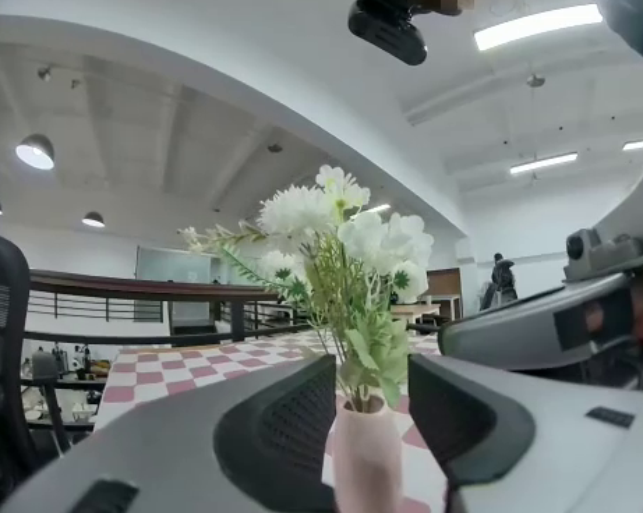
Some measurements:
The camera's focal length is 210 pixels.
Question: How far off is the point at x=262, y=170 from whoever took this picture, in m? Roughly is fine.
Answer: 4.57 meters

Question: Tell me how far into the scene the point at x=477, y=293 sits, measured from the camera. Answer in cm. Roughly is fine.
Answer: 388 centimeters

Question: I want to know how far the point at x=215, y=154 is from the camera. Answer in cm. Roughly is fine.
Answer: 403 centimeters

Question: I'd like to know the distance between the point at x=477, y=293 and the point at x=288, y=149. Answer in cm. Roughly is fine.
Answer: 506 centimeters

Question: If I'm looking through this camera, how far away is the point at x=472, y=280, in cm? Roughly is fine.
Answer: 399 centimeters

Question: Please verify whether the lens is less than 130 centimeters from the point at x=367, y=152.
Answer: no

